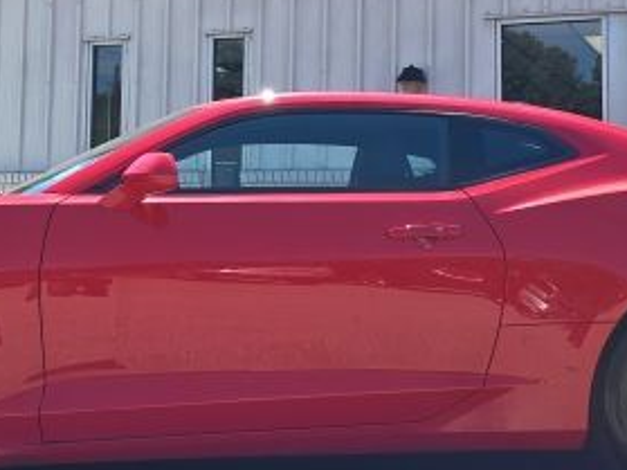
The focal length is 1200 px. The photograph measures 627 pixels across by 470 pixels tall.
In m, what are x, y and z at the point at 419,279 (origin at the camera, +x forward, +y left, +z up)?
(4.11, -0.35, -0.15)

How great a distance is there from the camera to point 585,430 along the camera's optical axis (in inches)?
170

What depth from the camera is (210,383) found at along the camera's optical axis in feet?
13.1

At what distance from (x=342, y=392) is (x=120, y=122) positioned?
7.32 meters

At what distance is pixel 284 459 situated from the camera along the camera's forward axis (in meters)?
4.99

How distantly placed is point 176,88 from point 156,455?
7.04m

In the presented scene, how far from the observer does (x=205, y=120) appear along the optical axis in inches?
168

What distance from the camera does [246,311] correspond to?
13.1ft

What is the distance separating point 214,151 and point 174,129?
6.6 inches

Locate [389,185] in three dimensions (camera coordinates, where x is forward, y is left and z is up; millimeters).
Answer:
(4283, -270, 177)

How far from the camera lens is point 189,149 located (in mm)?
4214

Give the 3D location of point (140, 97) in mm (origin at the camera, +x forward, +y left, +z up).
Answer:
(10866, 1590, 1255)

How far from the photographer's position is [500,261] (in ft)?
13.7

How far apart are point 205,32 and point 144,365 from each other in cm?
701

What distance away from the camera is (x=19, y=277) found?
389 cm

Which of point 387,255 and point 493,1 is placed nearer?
point 387,255

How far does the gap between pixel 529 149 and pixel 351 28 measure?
579cm

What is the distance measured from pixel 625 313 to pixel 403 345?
2.67ft

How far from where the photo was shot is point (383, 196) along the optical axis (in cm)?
422

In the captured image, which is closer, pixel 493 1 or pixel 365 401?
pixel 365 401

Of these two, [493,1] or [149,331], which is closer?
[149,331]
